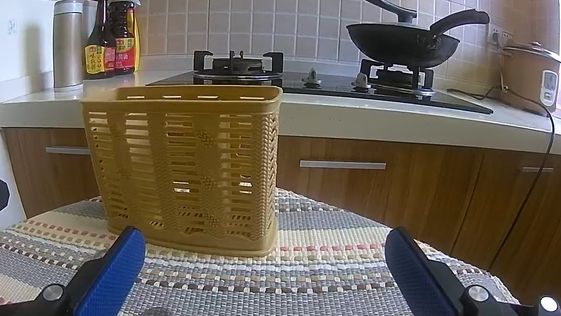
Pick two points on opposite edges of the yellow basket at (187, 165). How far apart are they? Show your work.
True size ≈ 16.4 cm
Opposite edges: (176, 249), (181, 83)
Size in the image = √((181 − 176)² + (249 − 83)²) = 166 px
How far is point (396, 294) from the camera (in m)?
0.216
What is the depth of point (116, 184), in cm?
25.6
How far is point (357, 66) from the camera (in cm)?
95.7
